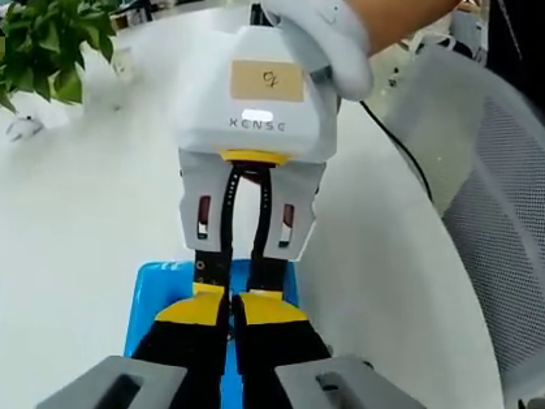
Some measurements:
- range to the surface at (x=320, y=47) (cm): 9.2
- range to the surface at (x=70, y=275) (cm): 24.2
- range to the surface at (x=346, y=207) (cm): 30.4
